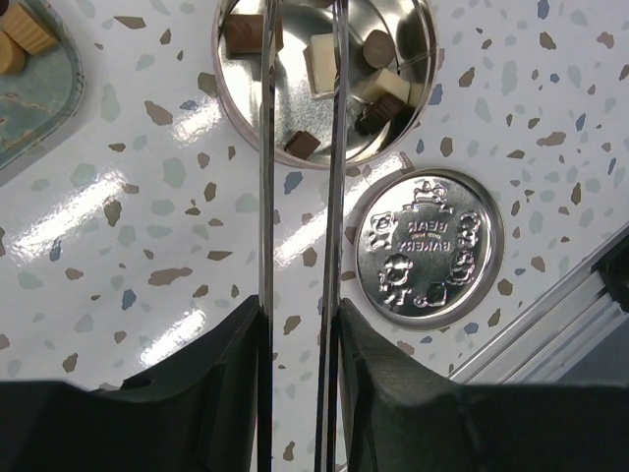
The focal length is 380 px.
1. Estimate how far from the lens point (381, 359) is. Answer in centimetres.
8.6 centimetres
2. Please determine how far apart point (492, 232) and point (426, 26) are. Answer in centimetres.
18.5 centimetres
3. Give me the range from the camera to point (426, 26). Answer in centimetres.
23.6 centimetres
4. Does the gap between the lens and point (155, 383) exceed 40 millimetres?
yep
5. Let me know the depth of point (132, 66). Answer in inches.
9.9 inches
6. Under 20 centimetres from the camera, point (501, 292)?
nope
